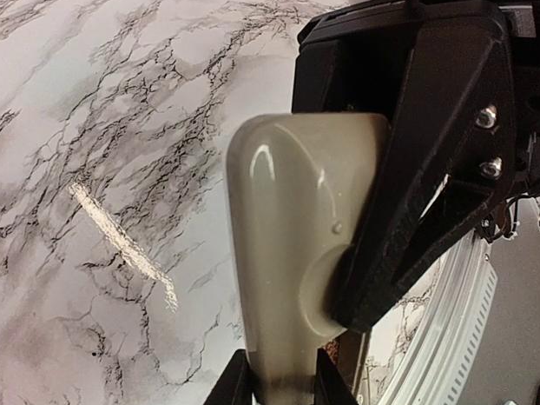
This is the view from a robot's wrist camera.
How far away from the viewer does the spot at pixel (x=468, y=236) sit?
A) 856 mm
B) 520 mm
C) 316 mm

C) 316 mm

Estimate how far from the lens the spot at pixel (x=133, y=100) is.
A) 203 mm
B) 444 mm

A) 203 mm

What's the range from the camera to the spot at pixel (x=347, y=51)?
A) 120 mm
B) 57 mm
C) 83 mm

C) 83 mm

